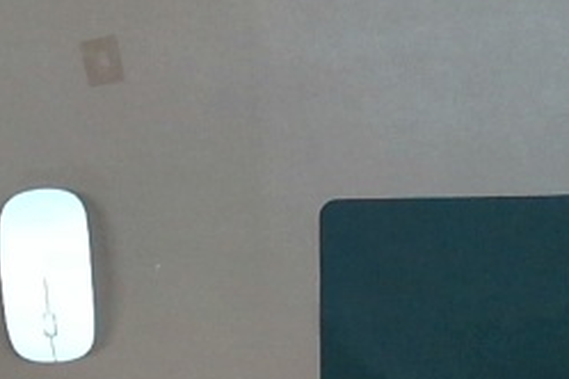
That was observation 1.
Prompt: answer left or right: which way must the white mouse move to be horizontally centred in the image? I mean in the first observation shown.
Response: right

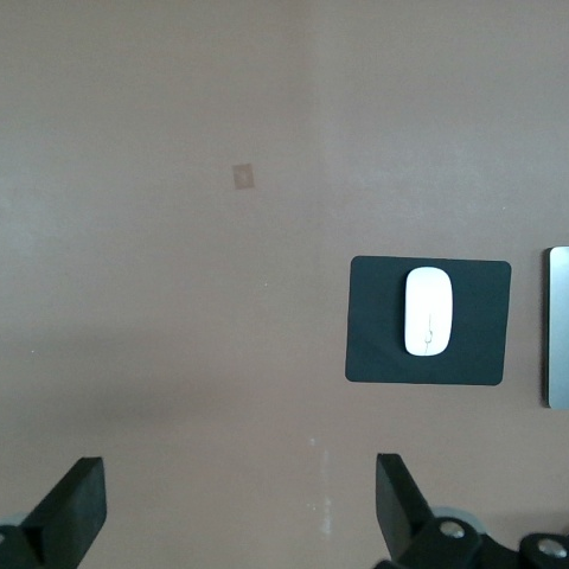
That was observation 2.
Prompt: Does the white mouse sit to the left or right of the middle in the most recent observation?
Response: right

